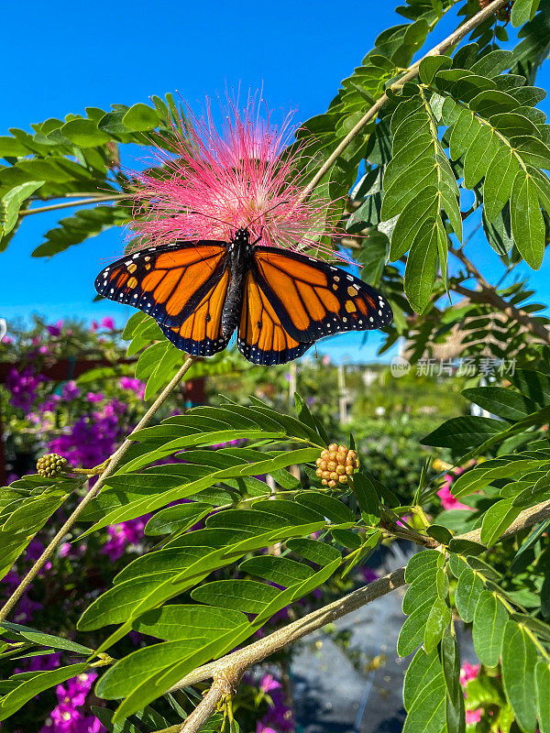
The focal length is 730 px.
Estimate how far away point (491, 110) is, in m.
0.19
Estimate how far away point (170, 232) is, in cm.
22.4
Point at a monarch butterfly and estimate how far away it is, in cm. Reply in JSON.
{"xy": [244, 297], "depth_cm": 23.8}
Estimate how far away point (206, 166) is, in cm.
21.6
